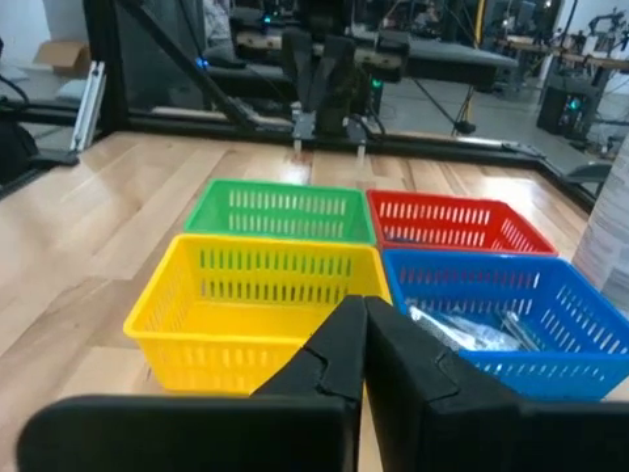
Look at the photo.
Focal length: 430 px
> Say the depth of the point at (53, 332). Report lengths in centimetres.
about 30.4cm
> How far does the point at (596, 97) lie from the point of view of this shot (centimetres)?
about 436.4cm
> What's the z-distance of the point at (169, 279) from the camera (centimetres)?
about 29.3cm
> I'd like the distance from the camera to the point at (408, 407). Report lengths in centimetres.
about 6.5cm
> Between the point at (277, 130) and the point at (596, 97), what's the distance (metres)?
about 4.923m
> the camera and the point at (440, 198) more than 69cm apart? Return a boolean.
false
